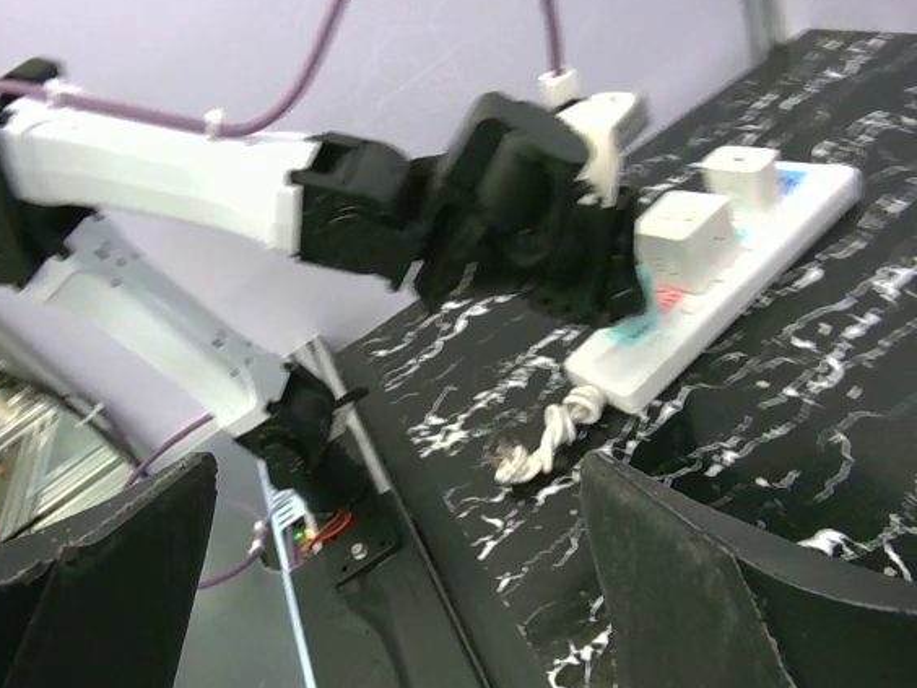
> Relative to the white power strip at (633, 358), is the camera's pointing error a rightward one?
no
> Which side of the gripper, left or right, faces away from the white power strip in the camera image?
left
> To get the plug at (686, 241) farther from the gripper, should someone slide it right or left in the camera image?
right
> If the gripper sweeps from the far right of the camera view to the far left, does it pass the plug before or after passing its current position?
before
